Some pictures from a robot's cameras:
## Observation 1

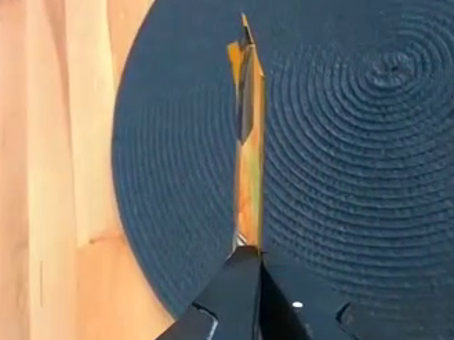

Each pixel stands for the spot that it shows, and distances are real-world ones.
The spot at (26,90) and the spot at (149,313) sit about 9.2 inches from each other.
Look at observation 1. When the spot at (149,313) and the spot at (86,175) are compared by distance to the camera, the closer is the spot at (149,313).
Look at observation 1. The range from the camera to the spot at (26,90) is 15.4 inches.
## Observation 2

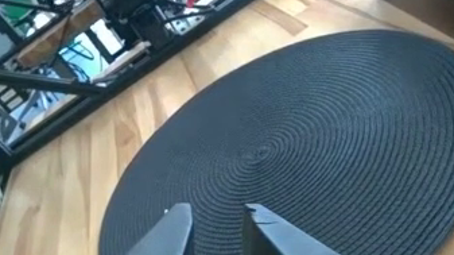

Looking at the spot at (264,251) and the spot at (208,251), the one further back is the spot at (208,251).
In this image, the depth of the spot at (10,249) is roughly 21.7 inches.
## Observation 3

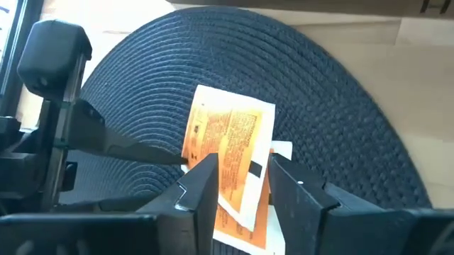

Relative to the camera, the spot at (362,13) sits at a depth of 4.9 inches.
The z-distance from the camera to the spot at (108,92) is 9.9 inches.
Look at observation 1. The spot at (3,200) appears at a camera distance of 14.1 inches.
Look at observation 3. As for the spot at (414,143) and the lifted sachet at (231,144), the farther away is the lifted sachet at (231,144).
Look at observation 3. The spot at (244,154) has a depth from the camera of 5.3 inches.
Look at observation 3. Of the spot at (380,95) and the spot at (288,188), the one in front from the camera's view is the spot at (288,188).
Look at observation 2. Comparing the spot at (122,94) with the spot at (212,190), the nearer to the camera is the spot at (212,190).
